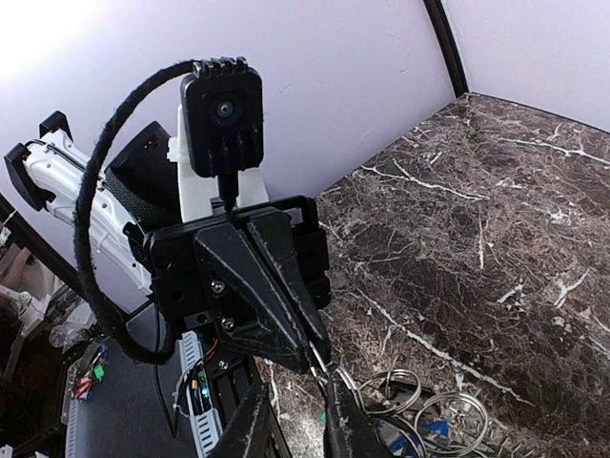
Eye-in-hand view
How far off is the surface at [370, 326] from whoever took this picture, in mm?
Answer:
396 mm
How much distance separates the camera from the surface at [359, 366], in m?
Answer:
0.363 m
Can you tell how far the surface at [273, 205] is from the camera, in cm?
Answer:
19.1 cm
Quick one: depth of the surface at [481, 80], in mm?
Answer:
652 mm
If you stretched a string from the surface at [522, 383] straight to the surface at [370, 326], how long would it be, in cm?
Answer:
20.1 cm
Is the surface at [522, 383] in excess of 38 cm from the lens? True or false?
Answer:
false
